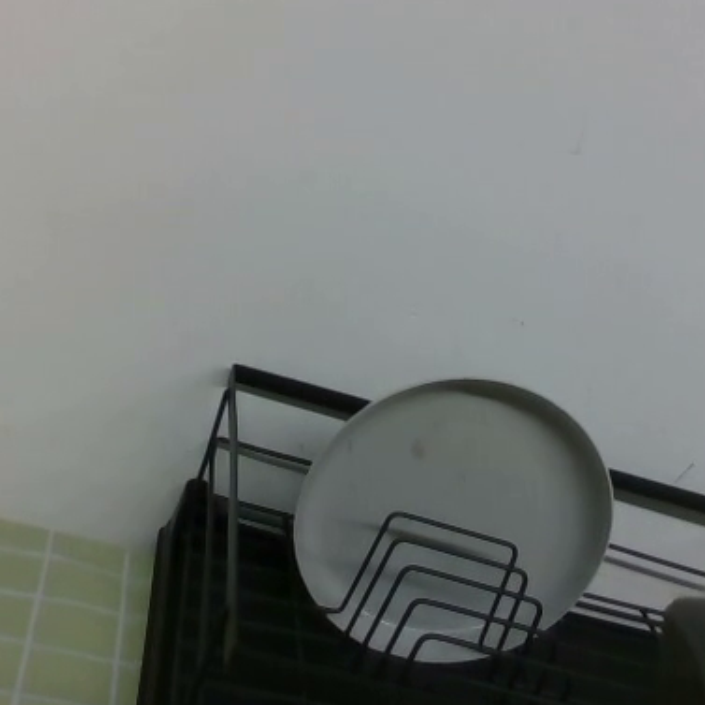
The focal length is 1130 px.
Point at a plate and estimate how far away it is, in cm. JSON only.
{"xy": [487, 460], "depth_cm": 68.4}
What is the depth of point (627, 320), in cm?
71.7
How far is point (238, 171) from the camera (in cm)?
66.0
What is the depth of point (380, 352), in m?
0.715
